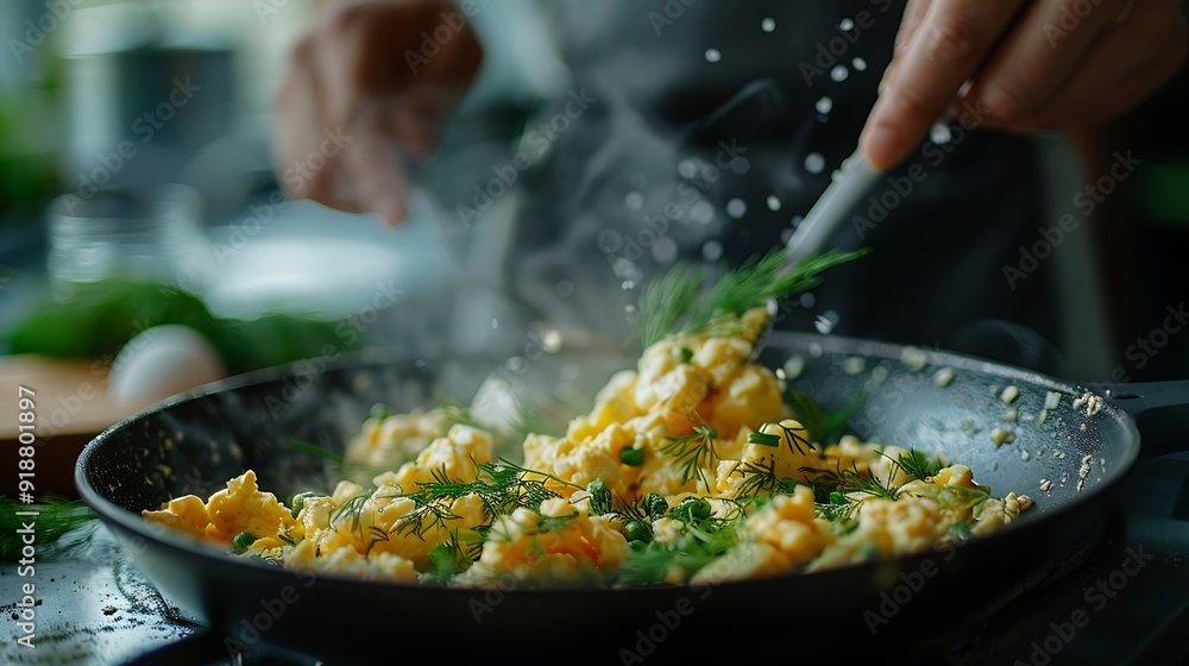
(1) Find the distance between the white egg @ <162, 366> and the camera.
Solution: about 0.581 m
